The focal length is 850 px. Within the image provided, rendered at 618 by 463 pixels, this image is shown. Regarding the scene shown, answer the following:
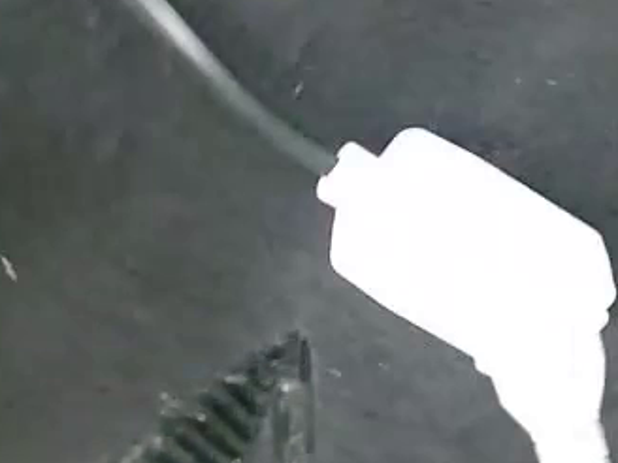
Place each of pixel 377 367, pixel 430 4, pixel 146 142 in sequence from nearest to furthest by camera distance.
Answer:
pixel 430 4 → pixel 146 142 → pixel 377 367

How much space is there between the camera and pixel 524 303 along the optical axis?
154mm

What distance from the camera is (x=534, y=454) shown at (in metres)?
0.202

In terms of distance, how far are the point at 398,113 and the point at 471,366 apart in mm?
64

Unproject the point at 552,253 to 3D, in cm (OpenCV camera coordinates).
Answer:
(4.5, 0.4, 15.4)

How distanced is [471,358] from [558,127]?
59 mm

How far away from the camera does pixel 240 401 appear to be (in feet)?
0.350

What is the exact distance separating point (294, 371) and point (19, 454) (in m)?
0.134

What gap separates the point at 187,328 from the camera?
0.196 metres

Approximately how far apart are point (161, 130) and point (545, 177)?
7.5 centimetres

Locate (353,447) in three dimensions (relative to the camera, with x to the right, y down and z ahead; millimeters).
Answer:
(11, 53, 209)

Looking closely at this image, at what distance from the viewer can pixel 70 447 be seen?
0.222 m

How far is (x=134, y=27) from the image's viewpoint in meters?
0.159

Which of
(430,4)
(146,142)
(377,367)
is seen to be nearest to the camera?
(430,4)

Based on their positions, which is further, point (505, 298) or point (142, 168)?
point (142, 168)

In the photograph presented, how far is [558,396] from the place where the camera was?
0.154 m

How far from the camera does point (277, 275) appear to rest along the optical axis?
0.184 metres

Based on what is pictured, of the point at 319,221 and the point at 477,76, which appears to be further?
the point at 319,221

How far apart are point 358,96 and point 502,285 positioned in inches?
1.73

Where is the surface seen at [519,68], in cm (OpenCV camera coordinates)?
(3.8, -2.9, 15.2)

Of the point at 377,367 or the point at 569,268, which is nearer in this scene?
the point at 569,268

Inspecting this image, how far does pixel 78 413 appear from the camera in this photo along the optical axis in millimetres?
215
